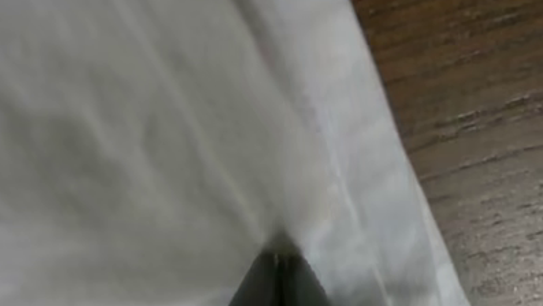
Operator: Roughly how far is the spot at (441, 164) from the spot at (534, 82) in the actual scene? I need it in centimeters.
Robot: About 2.4 cm.
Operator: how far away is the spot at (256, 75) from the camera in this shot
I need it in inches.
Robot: About 3.4 in.
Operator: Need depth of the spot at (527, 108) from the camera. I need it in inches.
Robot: About 3.4 in.
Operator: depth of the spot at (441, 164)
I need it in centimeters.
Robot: About 9.1 cm.
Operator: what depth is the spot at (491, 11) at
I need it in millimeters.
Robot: About 81 mm.
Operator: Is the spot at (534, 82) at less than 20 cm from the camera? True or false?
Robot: True.
